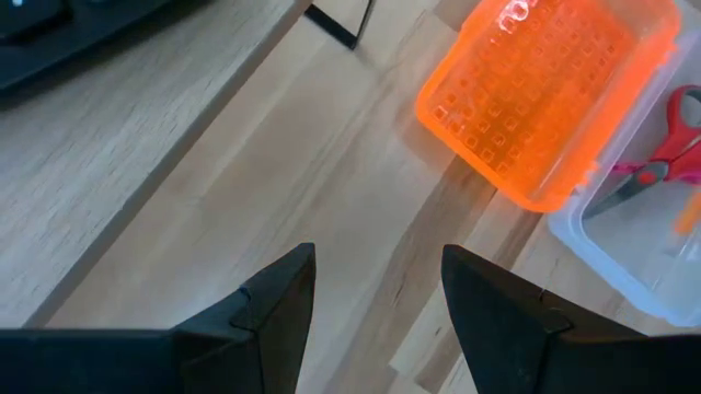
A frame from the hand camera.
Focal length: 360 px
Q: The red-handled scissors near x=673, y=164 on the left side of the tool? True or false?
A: false
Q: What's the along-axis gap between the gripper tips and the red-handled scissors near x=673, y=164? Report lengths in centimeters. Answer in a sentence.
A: The axial distance from the jaws to the red-handled scissors near x=673, y=164 is 18.6 cm.
